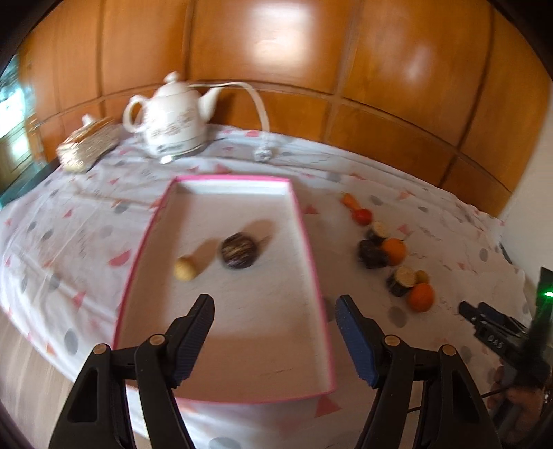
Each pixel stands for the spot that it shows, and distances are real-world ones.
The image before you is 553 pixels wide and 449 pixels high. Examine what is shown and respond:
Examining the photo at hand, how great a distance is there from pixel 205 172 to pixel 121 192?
17.1cm

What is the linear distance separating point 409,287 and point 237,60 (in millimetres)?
565

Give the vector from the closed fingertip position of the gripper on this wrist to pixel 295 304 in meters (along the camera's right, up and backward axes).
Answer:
(0.022, -0.032, -0.083)

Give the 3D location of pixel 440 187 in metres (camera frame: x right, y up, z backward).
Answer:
(0.505, 0.164, -0.485)

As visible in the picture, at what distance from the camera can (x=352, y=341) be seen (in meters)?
0.084

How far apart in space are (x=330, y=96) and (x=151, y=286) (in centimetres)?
51.6

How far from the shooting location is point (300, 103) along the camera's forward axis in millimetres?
427

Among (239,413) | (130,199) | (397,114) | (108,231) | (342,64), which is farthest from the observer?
(397,114)

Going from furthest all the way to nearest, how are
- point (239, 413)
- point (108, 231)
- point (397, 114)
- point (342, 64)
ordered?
point (397, 114) > point (342, 64) > point (108, 231) > point (239, 413)

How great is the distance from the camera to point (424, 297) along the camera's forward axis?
0.211m

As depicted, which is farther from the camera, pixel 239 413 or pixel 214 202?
pixel 214 202

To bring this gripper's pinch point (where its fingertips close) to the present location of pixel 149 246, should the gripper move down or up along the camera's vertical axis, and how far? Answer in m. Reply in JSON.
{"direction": "up", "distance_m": 0.028}

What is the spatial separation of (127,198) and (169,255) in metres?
0.175

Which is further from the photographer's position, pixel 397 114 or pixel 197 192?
pixel 397 114

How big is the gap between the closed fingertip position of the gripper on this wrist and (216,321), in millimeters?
92

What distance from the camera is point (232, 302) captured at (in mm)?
205

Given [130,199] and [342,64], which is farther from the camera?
[342,64]

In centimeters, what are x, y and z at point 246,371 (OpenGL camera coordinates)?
(-2.4, -11.5, -16.0)

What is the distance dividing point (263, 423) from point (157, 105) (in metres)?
0.522

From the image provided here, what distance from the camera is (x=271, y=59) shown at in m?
0.352

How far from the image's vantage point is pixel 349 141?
0.472 metres

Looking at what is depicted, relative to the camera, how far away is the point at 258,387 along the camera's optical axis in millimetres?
152

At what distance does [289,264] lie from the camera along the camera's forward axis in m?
0.248

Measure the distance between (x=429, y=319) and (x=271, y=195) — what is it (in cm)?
30.8

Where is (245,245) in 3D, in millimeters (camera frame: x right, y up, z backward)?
(-31, -5, -228)

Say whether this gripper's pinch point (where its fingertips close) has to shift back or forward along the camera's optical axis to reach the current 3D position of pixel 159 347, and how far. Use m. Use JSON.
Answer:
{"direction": "back", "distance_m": 0.066}

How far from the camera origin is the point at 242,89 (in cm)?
41.7
